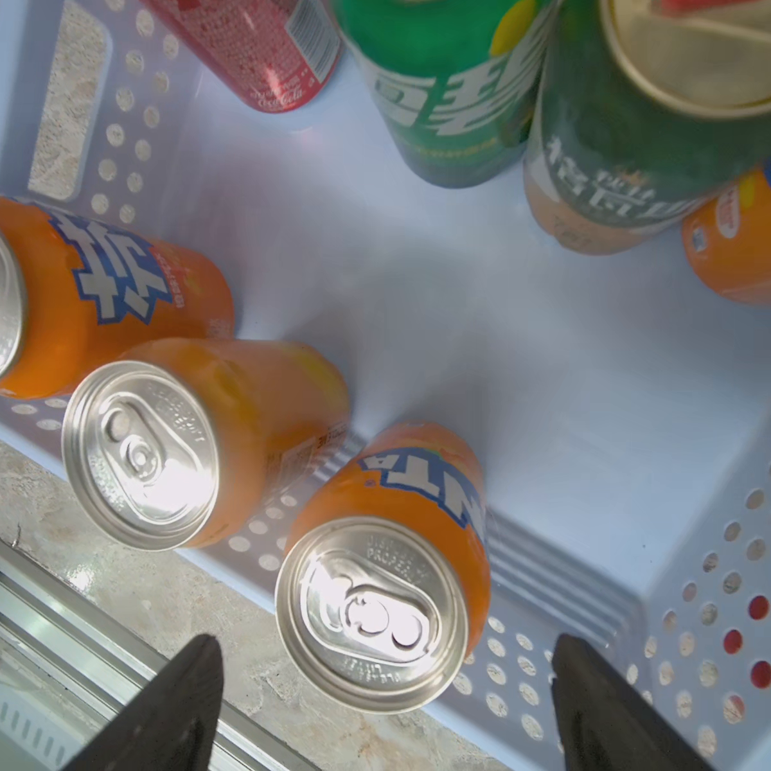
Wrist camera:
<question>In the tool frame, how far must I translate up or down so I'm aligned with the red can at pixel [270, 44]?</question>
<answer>0.131 metres up</answer>
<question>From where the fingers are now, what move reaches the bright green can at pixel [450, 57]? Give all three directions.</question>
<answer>0.015 metres to the right; 0.112 metres up; 0.068 metres forward</answer>
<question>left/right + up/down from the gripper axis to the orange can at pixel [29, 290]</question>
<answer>0.111 metres to the left; 0.059 metres up</answer>
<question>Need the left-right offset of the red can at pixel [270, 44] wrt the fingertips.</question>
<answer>0.047 metres to the left</answer>
